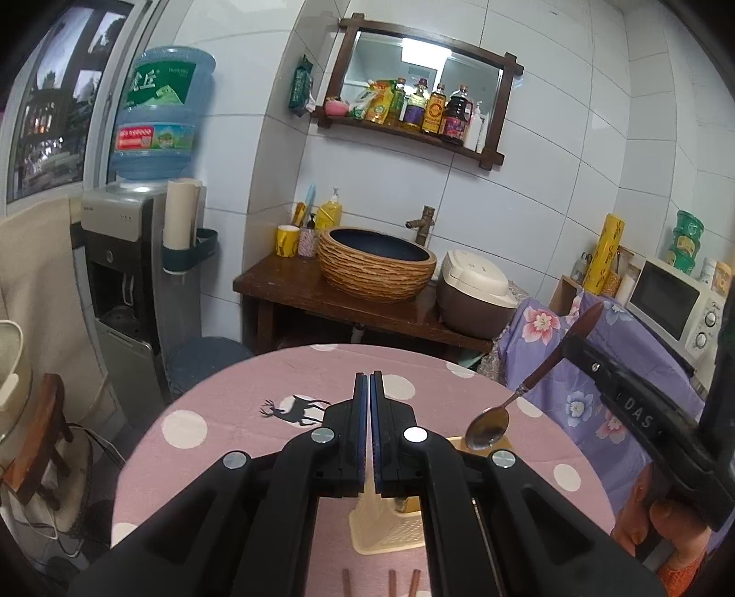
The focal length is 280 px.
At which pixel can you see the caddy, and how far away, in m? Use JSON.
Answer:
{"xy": [386, 528], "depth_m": 0.178}

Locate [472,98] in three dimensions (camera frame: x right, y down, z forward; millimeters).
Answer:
(424, -856, 860)

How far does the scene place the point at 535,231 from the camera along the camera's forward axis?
106.5 cm

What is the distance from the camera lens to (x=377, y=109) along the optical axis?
2.771ft

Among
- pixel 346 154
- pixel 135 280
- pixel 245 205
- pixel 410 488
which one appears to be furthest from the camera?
pixel 346 154

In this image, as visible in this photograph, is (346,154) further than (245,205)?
Yes

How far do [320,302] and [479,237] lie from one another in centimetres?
75.1

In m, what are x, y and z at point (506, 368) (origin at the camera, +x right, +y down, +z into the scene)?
(0.415, 0.182, 0.762)

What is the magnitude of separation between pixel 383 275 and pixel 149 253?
628 millimetres

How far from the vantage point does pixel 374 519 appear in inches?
7.63

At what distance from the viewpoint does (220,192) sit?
0.71 m

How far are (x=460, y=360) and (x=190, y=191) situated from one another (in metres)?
0.91

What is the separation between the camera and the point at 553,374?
0.73 m

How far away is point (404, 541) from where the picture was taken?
0.22m

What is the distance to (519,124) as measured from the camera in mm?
872

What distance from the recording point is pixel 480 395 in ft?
1.77

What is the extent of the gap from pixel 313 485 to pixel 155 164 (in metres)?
0.80

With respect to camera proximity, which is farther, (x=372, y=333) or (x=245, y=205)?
(x=372, y=333)

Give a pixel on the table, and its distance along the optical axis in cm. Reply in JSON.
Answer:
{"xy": [221, 413], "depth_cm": 35.9}
